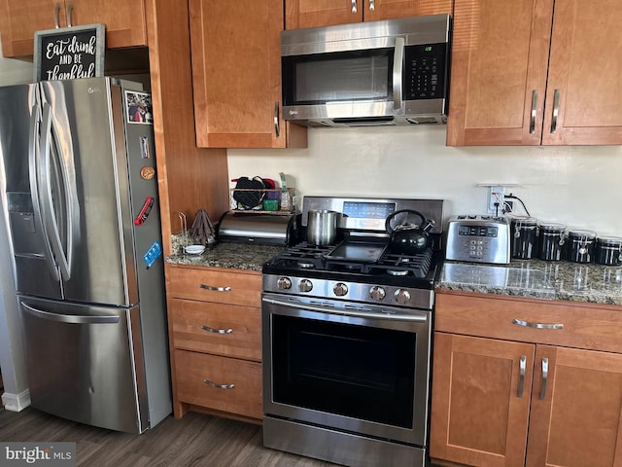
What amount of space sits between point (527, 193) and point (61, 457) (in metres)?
2.50

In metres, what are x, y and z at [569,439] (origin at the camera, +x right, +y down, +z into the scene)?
(0.98, 0.78, 1.67)

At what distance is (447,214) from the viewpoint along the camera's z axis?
7.41 ft

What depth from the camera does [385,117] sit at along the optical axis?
6.47 feet

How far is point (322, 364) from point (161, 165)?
45.9 inches

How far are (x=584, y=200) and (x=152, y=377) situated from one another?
2220 millimetres

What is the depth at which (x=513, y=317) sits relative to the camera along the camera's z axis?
5.39 ft

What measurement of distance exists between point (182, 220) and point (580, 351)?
180cm

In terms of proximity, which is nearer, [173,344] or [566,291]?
[566,291]

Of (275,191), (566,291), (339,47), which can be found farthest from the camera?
(275,191)

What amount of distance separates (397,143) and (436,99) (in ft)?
1.50

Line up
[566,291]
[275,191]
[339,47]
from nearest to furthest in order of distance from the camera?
[566,291] → [339,47] → [275,191]

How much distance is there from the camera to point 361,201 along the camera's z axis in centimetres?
233

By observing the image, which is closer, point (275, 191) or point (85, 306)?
point (85, 306)

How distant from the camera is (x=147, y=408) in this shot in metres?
2.14

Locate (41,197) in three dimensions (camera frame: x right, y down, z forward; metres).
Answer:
(-1.20, -0.16, 1.96)

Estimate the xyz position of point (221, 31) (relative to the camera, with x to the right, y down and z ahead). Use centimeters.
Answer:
(-44, -98, 215)

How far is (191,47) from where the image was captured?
2.20m

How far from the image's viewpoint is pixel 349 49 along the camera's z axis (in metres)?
1.92

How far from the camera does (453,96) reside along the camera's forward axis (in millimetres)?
1877

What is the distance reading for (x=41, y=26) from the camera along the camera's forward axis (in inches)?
85.6

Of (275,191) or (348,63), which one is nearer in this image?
(348,63)

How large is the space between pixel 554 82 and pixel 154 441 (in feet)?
7.79
